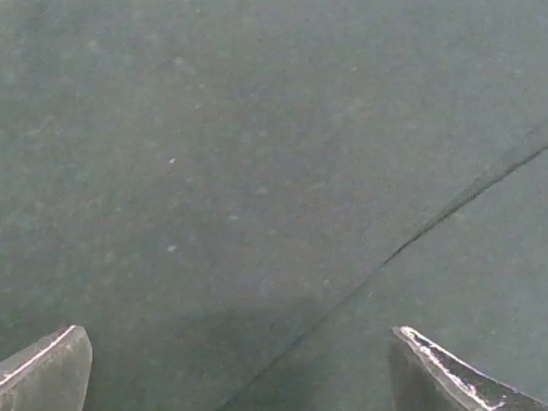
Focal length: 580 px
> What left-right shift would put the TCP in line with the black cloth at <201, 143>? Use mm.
12 millimeters to the left
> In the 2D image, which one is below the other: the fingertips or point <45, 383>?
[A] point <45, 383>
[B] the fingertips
A
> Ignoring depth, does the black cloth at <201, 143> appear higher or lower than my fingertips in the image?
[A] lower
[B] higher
B
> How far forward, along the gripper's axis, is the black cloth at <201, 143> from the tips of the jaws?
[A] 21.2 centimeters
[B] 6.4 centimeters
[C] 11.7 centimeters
B
